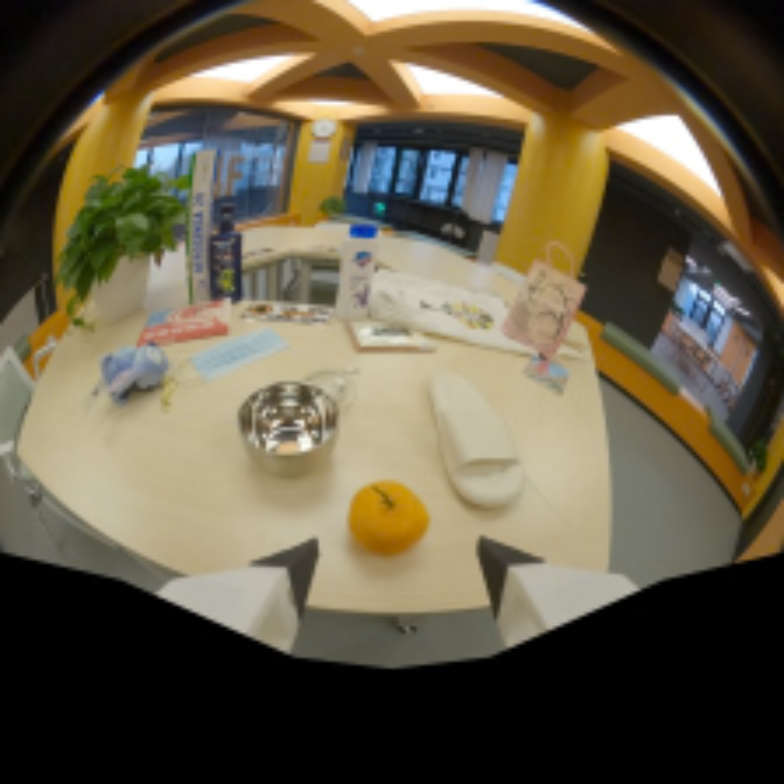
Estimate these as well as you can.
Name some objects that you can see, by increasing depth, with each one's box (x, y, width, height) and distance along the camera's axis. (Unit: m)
orange fruit: [350, 480, 80, 73]; 0.246 m
white slipper: [430, 371, 92, 137]; 0.350 m
metal bowl: [238, 382, 102, 98]; 0.358 m
blue face mask: [192, 329, 95, 53]; 0.492 m
dark blue bottle: [210, 203, 32, 98]; 0.533 m
white bottle: [336, 224, 42, 98]; 0.549 m
pink paper bag: [500, 259, 84, 101]; 0.651 m
green potted plant: [318, 196, 28, 21]; 4.008 m

